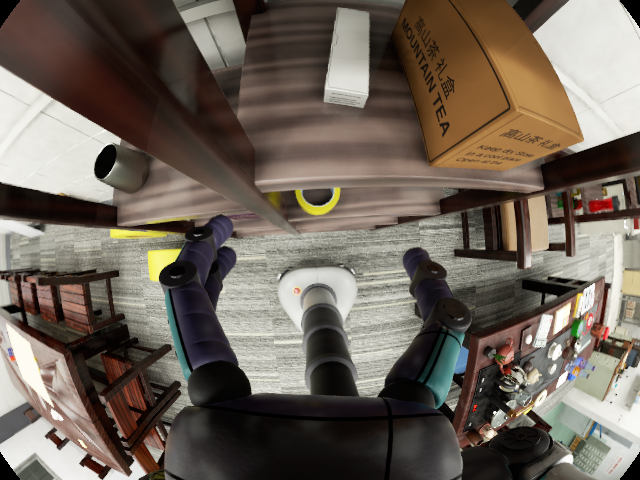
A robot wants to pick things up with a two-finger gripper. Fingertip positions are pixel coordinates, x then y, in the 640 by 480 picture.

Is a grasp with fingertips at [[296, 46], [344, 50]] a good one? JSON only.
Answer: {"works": false, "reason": "finger_hits_object"}

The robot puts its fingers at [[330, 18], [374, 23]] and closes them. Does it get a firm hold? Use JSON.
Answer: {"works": false, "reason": "off_balance"}

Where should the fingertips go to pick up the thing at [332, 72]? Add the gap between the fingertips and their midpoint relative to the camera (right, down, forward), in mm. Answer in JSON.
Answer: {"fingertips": [[322, 50], [374, 58]], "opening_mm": 66, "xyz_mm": [36, -231, 220]}

